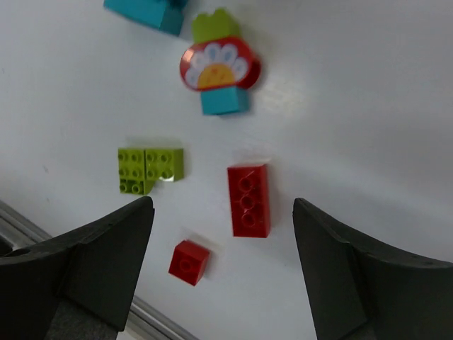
From the end effector fingertips to the lime green brick seen at (216, 26) it is 14.8 centimeters.
